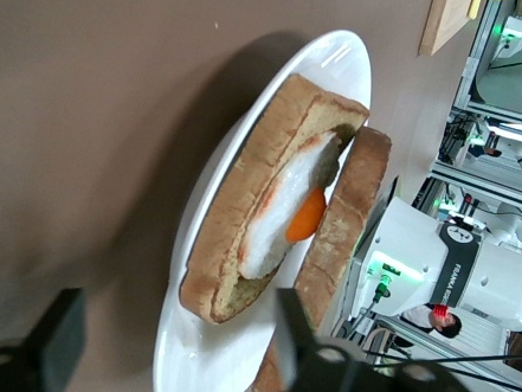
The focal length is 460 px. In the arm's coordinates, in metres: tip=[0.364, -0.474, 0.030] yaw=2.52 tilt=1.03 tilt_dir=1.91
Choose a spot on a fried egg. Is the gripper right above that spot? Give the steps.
Fried egg: pixel (290, 216)
Where the gripper would land: (164, 297)
Offset right in the picture ~ 0.082 m
Offset up in the picture ~ -0.019 m (measured in the arm's xy plane; from this camera angle, the point appears above the landing spot)
Picture right, in the arm's axes = (cos(yaw), sin(yaw)) = (cos(2.52), sin(2.52)) = (-0.813, 0.582)
Picture up, in the arm's axes = (-sin(yaw), cos(yaw)) = (-0.582, -0.813)
Move = offset right * picture right + offset up * picture up = 0.082 * (-0.813, 0.582) + (-0.019) * (-0.582, -0.813) = (-0.056, 0.063) m
Goal = tip + move = (0.364, -0.474) + (-0.056, 0.063) = (0.308, -0.411) m
Distance to move = sqrt((-0.056)**2 + 0.063**2) = 0.084 m
Lined up (within 0.02 m)? 0.084 >= 0.02, so no
